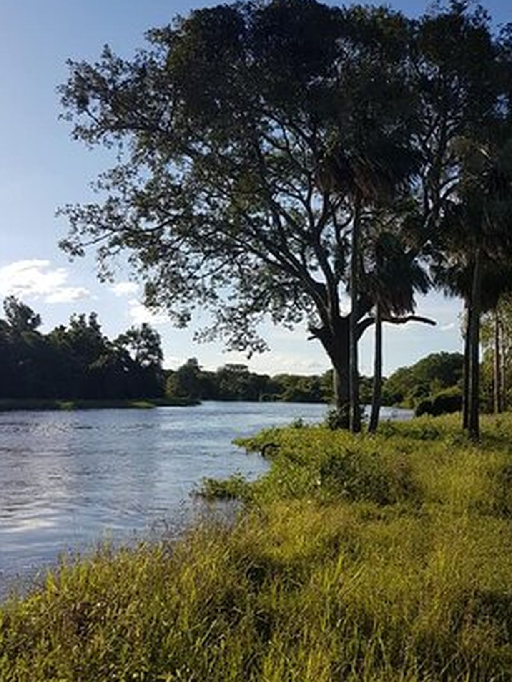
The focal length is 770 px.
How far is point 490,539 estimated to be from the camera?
433 inches

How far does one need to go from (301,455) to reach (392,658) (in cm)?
1547

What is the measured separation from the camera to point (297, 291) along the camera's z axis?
114 ft

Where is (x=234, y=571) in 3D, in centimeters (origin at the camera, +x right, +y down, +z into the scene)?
(-24, 248, 826)

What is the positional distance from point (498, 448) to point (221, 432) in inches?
1131

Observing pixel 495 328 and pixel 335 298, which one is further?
pixel 495 328

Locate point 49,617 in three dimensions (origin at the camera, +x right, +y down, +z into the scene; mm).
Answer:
(-1722, 2305, 6449)

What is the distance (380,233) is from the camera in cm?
3272

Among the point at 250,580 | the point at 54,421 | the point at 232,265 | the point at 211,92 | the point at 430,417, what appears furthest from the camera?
the point at 54,421

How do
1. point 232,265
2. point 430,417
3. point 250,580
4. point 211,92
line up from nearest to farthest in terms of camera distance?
point 250,580, point 211,92, point 232,265, point 430,417

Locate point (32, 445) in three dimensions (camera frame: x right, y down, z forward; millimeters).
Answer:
(-10438, 4903, 36325)

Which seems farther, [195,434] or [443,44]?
[195,434]

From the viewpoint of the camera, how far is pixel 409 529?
37.8 feet

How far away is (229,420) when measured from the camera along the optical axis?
67.5 meters

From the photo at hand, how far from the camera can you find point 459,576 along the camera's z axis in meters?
7.95

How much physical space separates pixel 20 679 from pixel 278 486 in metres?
12.4

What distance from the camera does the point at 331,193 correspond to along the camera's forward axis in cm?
3181

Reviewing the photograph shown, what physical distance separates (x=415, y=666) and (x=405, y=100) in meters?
26.0

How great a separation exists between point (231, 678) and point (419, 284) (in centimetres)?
2637

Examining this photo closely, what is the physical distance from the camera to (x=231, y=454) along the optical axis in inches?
1297

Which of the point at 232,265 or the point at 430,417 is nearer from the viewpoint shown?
the point at 232,265

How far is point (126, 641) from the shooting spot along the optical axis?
5.87m

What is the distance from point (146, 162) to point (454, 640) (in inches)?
1110
